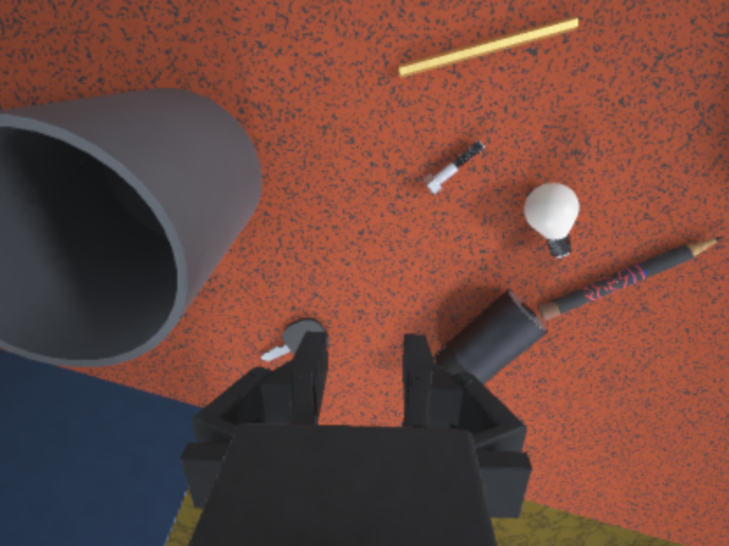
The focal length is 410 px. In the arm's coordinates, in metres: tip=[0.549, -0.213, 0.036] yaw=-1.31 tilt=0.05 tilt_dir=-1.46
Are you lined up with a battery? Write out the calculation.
Battery: pixel (492, 339)
Spot straight below the gripper: (364, 267)
Gap right in the picture ≈ 0.072 m
Gap up in the picture ≈ -0.032 m
Picture right, in the arm's axes = (cos(yaw), sin(yaw)) = (cos(-1.31), sin(-1.31)) = (0.258, -0.966)
Picture up, in the arm's axes = (-sin(yaw), cos(yaw)) = (0.966, 0.258)
Move = gap right · picture right + gap up · picture up = 0.072 · (0.258, -0.966) + (-0.032) · (0.966, 0.258) = (-0.012, -0.078) m
New position = tip + move = (0.549, -0.213) + (-0.012, -0.078) = (0.537, -0.291) m
Length of the move = √((-0.012)² + (-0.078)²) = 0.079 m
Lined up (within 0.02 m)? 0.079 ≥ 0.02, so no
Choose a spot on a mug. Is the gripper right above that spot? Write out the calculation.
Mug: pixel (69, 218)
Spot straight below the gripper: (364, 267)
Gap right in the picture ≈ -0.131 m
Gap up in the picture ≈ 0.044 m
Picture right, in the arm's axes = (cos(yaw), sin(yaw)) = (cos(-1.31), sin(-1.31)) = (0.258, -0.966)
Picture up, in the arm's axes = (-sin(yaw), cos(yaw)) = (0.966, 0.258)
Move = gap right · picture right + gap up · picture up = -0.131 · (0.258, -0.966) + 0.044 · (0.966, 0.258) = (0.009, 0.138) m
New position = tip + move = (0.549, -0.213) + (0.009, 0.138) = (0.558, -0.075) m
Length of the move = √(0.009² + 0.138²) = 0.138 m
Lined up (within 0.02 m)? 0.138 ≥ 0.02, so no
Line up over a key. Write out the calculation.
Key: pixel (294, 337)
Spot straight below the gripper: (364, 267)
Gap right in the picture ≈ -0.044 m
Gap up in the picture ≈ -0.049 m
Picture right, in the arm's axes = (cos(yaw), sin(yaw)) = (cos(-1.31), sin(-1.31)) = (0.258, -0.966)
Picture up, in the arm's axes = (-sin(yaw), cos(yaw)) = (0.966, 0.258)
Move = gap right · picture right + gap up · picture up = -0.044 · (0.258, -0.966) + (-0.049) · (0.966, 0.258) = (-0.059, 0.030) m
New position = tip + move = (0.549, -0.213) + (-0.059, 0.030) = (0.490, -0.183) m
Length of the move = √((-0.059)² + 0.030²) = 0.066 m
Lined up before moving (within 0.02 m)? 0.066 ≥ 0.02, so no
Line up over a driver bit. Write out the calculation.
Driver bit: pixel (489, 46)
Spot straight below the gripper: (364, 267)
Gap right in the picture ≈ 0.057 m
Gap up in the picture ≈ 0.115 m
Picture right, in the arm's axes = (cos(yaw), sin(yaw)) = (cos(-1.31), sin(-1.31)) = (0.258, -0.966)
Picture up, in the arm's axes = (-sin(yaw), cos(yaw)) = (0.966, 0.258)
Move = gap right · picture right + gap up · picture up = 0.057 · (0.258, -0.966) + 0.115 · (0.966, 0.258) = (0.126, -0.025) m
New position = tip + move = (0.549, -0.213) + (0.126, -0.025) = (0.675, -0.238) m
Length of the move = √(0.126² + (-0.025)²) = 0.128 m
Lined up before moving (within 0.02 m)? 0.128 ≥ 0.02, so no
